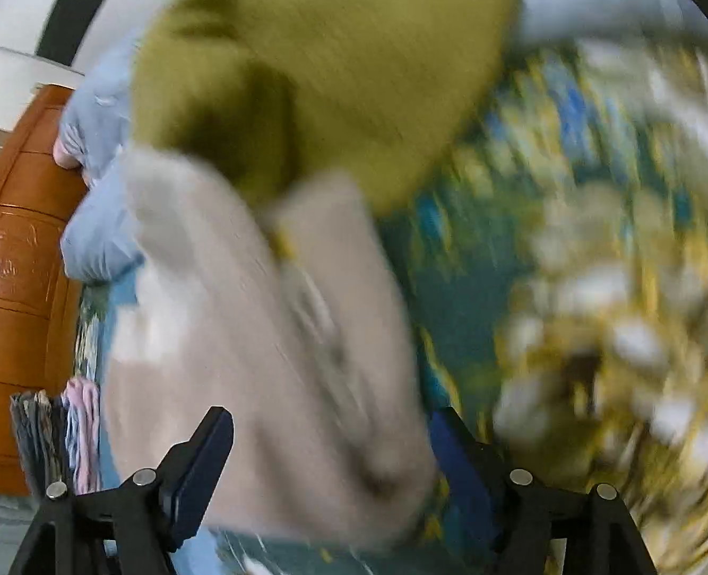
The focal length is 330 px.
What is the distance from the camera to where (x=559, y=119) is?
0.477ft

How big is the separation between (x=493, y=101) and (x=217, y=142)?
170 millimetres

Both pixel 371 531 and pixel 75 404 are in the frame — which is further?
pixel 75 404

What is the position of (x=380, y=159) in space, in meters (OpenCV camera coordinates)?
(0.017, -0.077, 0.186)

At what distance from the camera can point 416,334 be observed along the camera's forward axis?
0.167 m

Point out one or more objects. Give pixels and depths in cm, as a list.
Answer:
- olive knitted garment [321,67]: 15.9 cm

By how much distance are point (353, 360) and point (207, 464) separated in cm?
8.5

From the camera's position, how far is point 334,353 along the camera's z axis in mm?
151

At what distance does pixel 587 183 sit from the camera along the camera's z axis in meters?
0.131

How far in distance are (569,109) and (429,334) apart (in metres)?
0.162

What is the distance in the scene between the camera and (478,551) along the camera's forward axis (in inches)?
4.58

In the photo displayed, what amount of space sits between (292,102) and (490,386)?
191 millimetres

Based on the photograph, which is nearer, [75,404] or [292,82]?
[292,82]

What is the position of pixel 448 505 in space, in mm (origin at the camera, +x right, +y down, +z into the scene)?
(51, 109, 134)

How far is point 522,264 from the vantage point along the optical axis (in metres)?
0.145

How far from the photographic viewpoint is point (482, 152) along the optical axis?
170 millimetres

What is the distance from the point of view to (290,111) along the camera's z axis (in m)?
0.178
